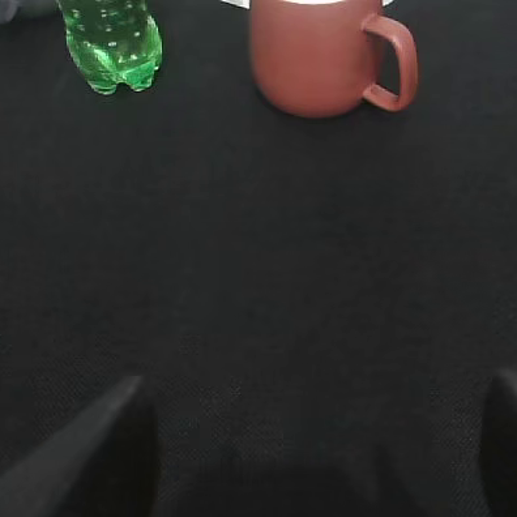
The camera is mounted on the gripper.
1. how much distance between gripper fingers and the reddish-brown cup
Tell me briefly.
approx 8.7 inches
